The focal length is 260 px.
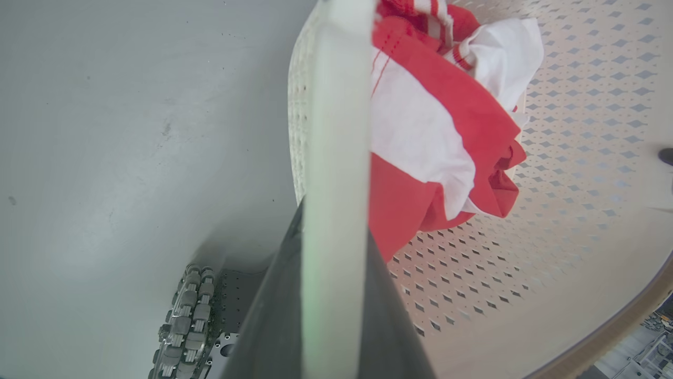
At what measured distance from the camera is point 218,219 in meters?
0.456

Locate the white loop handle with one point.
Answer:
(337, 131)

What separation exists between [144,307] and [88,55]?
427 millimetres

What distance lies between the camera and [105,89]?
35.0cm

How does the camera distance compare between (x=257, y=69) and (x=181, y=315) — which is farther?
(x=257, y=69)

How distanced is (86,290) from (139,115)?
1.068 feet

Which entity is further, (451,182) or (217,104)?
(217,104)

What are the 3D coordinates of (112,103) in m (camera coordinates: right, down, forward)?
(-0.317, -0.111, 0.356)

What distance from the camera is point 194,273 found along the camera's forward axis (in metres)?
0.368

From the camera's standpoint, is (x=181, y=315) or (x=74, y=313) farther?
(x=74, y=313)

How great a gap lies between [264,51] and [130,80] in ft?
0.633

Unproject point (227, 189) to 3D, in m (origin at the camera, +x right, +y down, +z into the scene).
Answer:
(-0.184, 0.013, 0.441)

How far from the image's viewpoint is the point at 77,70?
1.109 ft

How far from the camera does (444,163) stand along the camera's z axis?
0.171m

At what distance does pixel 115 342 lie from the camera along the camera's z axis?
1.544ft

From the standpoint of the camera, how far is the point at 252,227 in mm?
476

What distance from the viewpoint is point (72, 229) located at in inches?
15.36
